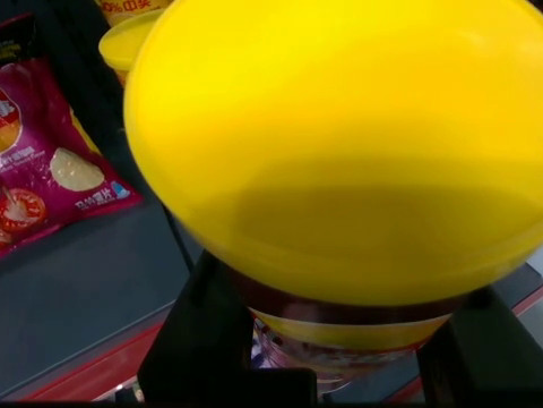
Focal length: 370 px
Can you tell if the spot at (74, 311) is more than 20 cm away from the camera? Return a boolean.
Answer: true
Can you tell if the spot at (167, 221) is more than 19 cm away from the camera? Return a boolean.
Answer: true
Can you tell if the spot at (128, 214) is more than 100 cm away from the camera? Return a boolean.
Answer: false
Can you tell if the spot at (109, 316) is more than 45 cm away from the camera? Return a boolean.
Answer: false
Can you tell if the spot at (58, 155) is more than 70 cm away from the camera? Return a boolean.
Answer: false
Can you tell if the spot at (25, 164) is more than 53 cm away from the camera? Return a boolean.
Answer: false
